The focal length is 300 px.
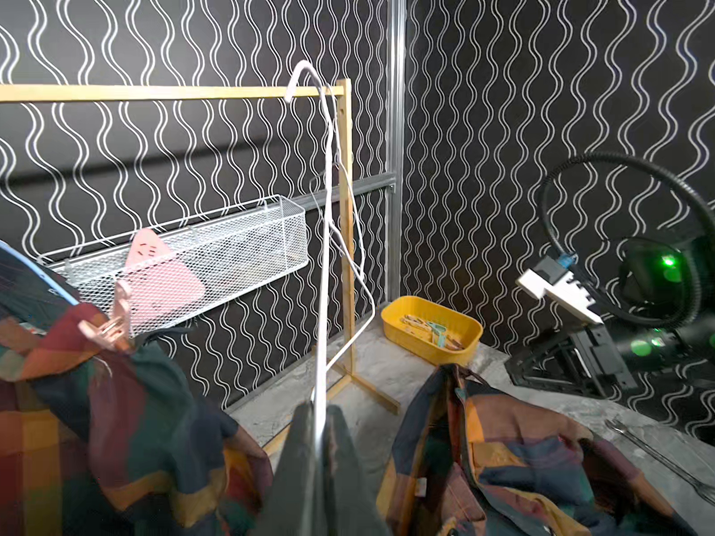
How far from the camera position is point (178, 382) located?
0.21 metres

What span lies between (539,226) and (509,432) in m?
0.49

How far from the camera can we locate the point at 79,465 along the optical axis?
14.14 inches

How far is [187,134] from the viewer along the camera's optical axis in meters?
0.49

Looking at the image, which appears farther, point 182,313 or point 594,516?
point 182,313

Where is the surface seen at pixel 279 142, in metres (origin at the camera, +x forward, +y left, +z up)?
(0.627, 0.173, 0.257)

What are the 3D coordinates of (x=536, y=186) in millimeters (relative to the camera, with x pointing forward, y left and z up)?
(703, -387, 169)

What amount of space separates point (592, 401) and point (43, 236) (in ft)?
3.40

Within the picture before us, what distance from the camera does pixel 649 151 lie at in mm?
569

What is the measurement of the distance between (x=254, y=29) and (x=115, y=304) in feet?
1.85

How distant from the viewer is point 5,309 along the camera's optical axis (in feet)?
0.78

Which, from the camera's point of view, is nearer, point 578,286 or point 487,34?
point 578,286

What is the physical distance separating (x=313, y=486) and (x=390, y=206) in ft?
3.08

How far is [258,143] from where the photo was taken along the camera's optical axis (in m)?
0.59

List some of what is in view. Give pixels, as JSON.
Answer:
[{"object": "bare white hanger", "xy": [323, 278]}]

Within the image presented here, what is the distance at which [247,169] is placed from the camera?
58.7cm

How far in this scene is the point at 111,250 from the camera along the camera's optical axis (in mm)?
422

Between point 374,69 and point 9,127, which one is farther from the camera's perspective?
point 374,69
